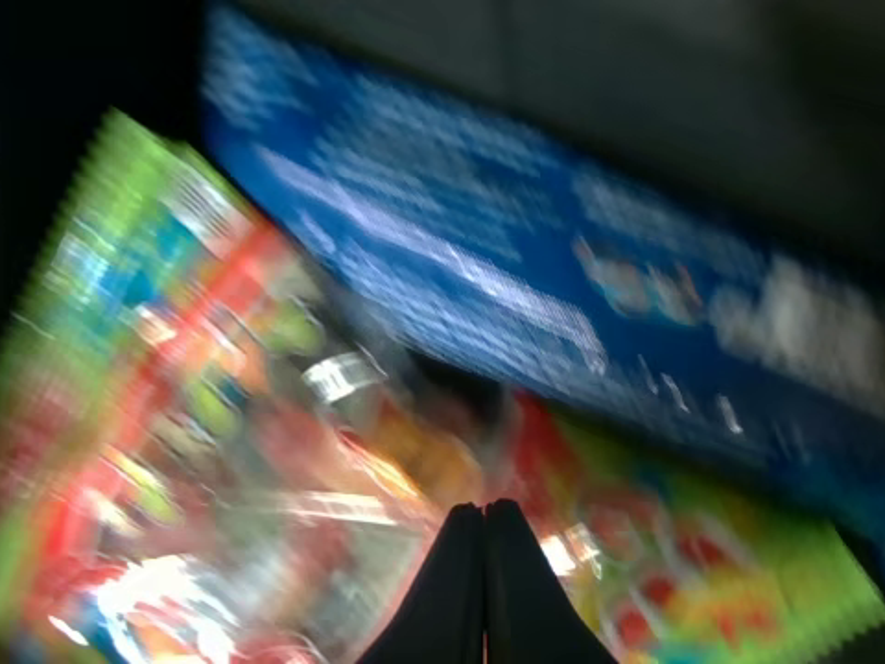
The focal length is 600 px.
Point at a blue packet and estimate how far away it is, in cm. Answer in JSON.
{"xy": [574, 284], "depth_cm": 11.6}
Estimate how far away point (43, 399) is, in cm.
12.8
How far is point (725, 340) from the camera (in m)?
0.113
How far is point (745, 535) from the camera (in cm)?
11.9
